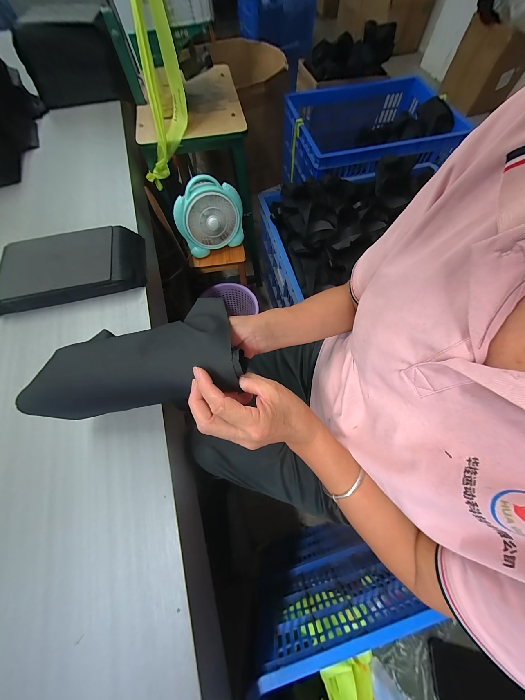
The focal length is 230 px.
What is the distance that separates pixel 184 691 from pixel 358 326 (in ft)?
1.581

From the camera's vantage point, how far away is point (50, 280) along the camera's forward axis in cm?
44.6

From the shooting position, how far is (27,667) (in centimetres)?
27.8

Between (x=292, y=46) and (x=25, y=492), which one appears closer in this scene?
(x=25, y=492)

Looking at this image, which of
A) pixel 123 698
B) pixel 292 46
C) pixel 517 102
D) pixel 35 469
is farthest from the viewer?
pixel 292 46

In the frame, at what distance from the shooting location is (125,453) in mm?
372

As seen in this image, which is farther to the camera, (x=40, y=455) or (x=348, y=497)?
(x=40, y=455)

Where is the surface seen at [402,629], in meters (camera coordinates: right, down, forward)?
(0.229, 0.458, 0.380)

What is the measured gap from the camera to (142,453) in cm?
37.3

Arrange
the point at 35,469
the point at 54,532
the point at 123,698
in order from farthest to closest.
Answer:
the point at 35,469
the point at 54,532
the point at 123,698

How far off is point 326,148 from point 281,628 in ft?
7.481

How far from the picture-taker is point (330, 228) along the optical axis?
2.707 ft

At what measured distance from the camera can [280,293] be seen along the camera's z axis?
107.0 cm

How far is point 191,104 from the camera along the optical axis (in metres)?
0.759

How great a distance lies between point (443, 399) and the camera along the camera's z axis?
0.657 feet

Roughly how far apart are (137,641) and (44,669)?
0.108 m

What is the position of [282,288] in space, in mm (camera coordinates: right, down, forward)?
(88, -268, 1011)

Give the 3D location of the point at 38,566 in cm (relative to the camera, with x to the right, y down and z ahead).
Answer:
(-31.4, 30.3, 32.6)

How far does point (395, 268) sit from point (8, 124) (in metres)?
1.070

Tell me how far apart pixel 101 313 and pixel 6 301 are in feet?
0.531

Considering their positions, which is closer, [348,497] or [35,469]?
[348,497]

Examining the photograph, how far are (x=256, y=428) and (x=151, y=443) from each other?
0.821ft

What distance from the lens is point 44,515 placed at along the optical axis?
0.355 meters
